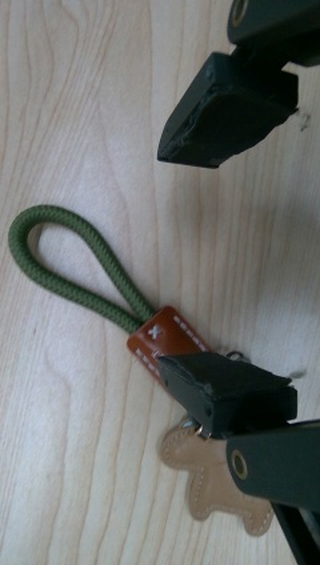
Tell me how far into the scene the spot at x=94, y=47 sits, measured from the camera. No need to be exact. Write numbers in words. One hundred twenty-four millimetres
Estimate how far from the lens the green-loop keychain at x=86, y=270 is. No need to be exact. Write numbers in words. One hundred twenty-two millimetres
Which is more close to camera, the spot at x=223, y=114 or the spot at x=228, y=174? The spot at x=223, y=114
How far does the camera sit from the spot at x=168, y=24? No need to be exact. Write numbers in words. One hundred twenty-six millimetres
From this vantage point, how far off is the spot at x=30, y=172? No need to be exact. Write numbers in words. One hundred twenty-one millimetres
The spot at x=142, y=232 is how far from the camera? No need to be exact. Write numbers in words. One hundred twenty-three millimetres
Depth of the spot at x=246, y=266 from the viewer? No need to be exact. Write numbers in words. One hundred twenty-six millimetres
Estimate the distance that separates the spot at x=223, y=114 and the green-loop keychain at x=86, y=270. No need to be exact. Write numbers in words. Seventy-eight millimetres
